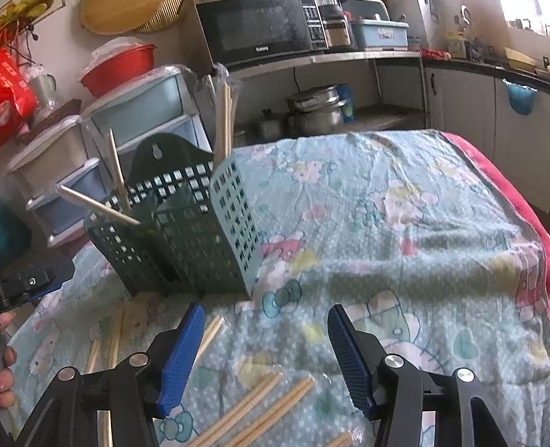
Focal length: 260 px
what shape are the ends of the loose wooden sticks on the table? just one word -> round
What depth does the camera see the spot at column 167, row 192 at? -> Roughly 27.3 cm
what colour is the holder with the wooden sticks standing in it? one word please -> green
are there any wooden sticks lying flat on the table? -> yes, there are several
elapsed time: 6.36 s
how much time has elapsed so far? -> 6.36 seconds have elapsed.
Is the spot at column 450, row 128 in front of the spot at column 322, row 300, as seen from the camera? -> No
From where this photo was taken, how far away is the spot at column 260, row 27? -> Roughly 69.4 cm
